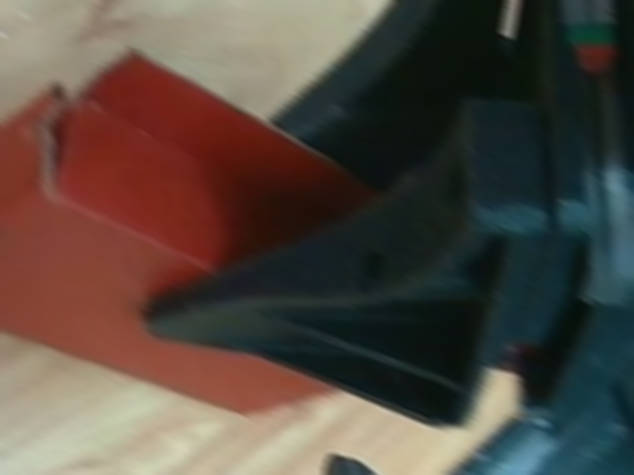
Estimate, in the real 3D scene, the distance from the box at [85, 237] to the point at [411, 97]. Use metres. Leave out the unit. 0.073
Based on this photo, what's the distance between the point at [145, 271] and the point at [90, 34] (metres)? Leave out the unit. 0.114
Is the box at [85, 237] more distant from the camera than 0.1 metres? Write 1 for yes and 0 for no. 1
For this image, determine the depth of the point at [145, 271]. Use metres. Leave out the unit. 0.235
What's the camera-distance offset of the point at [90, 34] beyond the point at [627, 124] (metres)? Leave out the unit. 0.149
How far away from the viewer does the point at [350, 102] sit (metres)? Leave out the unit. 0.221
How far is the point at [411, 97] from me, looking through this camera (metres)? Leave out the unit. 0.219
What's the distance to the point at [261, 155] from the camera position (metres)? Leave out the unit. 0.232
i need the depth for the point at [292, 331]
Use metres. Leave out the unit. 0.236
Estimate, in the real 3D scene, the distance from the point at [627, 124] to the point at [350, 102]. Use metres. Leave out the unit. 0.065
